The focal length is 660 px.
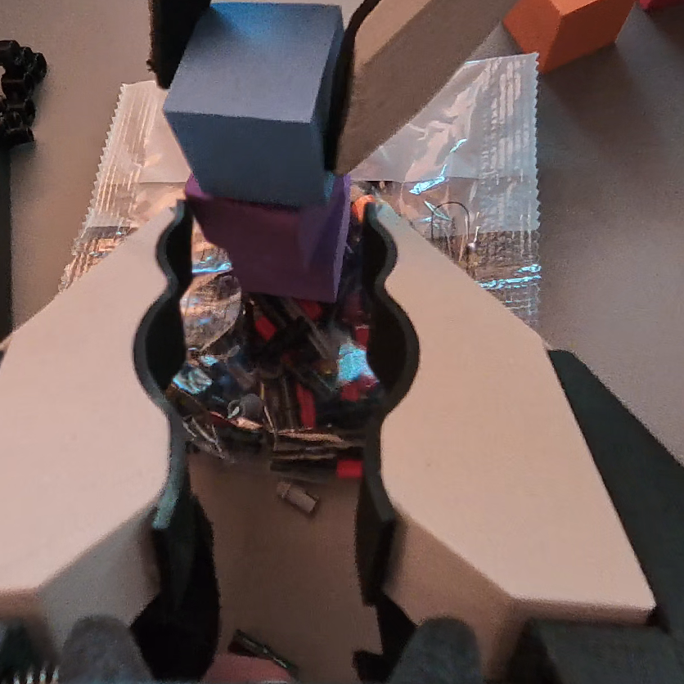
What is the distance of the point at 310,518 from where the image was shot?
0.545 feet

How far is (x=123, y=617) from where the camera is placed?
0.073 m

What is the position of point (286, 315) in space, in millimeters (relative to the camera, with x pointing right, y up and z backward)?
(-16, 8, -171)

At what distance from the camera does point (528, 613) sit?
0.218 feet

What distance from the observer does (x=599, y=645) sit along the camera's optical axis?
6.5 centimetres

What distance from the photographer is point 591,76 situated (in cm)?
19.8

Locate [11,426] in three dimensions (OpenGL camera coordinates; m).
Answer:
(-0.041, -0.010, -0.078)

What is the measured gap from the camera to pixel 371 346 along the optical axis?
111 millimetres

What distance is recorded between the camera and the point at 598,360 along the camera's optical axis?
175 millimetres

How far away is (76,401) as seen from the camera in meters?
0.082

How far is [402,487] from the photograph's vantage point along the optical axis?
0.076 m
